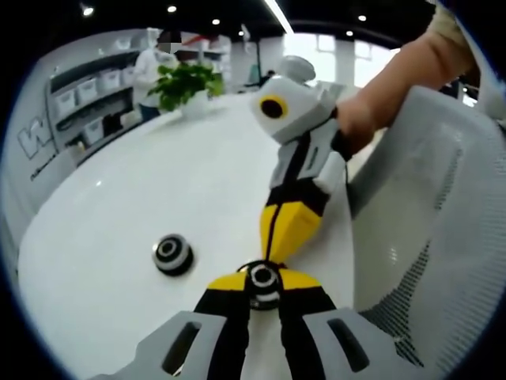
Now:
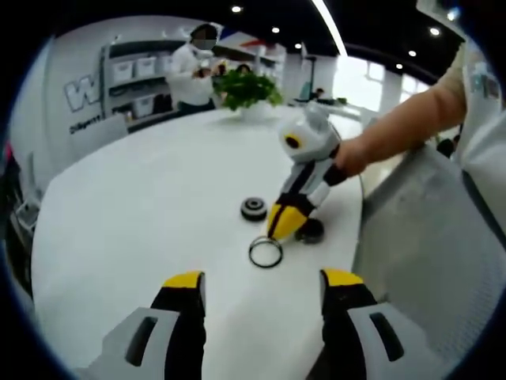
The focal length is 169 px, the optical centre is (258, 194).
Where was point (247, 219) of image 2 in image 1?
[167, 274]
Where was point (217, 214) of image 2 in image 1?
[133, 268]
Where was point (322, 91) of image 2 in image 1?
[273, 73]
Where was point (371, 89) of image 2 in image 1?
[323, 61]
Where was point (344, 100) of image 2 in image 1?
hidden
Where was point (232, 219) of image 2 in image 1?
[150, 275]
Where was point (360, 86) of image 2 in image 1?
[311, 60]
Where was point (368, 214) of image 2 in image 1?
[358, 207]
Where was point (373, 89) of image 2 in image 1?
[326, 60]
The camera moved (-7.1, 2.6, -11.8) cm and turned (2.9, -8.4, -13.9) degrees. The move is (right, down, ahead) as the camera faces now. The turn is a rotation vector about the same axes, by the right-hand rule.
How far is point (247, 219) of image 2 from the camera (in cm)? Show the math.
In image 1: (167, 274)
Lens distortion: too large to triangulate
Depth ~ 26.7 cm
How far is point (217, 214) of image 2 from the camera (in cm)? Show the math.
In image 1: (133, 268)
Lens distortion: too large to triangulate
Depth ~ 27.7 cm
